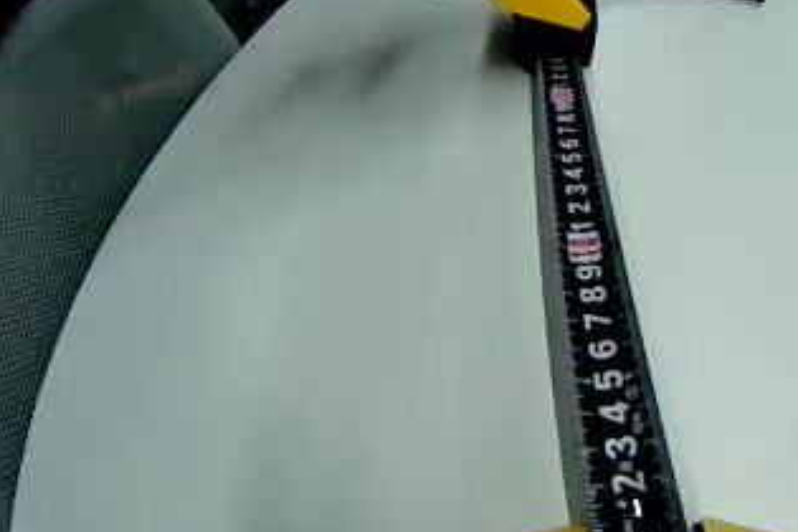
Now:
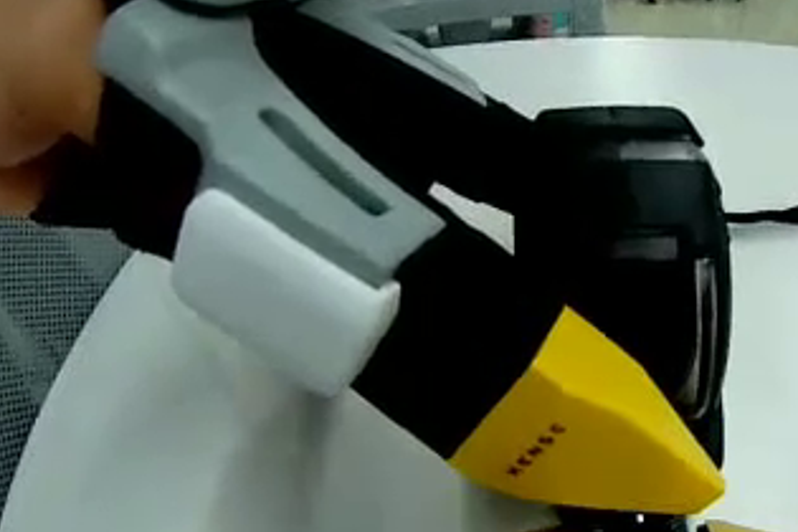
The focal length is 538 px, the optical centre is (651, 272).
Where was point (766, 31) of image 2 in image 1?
out of view
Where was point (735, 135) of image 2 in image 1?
out of view
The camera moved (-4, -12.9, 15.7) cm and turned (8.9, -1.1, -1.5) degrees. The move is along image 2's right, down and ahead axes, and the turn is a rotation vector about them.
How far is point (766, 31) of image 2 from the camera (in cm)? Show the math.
Match in image 1: out of view, so can't triangulate
Depth by eye ≈ 331.7 cm
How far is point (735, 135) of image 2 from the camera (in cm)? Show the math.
Match in image 1: out of view, so can't triangulate
Depth by eye ≈ 30.8 cm
